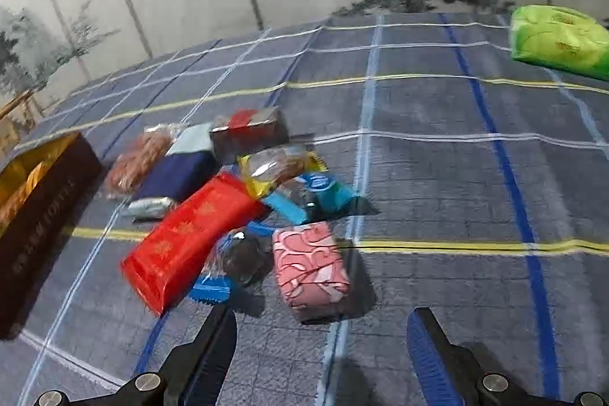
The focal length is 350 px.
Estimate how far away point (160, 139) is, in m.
0.312
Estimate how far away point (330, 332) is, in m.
0.166
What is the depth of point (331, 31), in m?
0.500
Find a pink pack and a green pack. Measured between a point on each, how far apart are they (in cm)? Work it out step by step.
Pink pack: at (313, 278), depth ≈ 16.2 cm
Green pack: at (561, 38), depth ≈ 28.5 cm
Offset across the image ≈ 35.6 cm
Depth offset = 28.5 − 16.2 = 12.3 cm
Total distance = √(offset across the image² + depth offset²) = √(35.6² + 12.3²) = 37.7 cm
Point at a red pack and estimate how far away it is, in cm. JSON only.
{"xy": [163, 266], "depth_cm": 20.3}
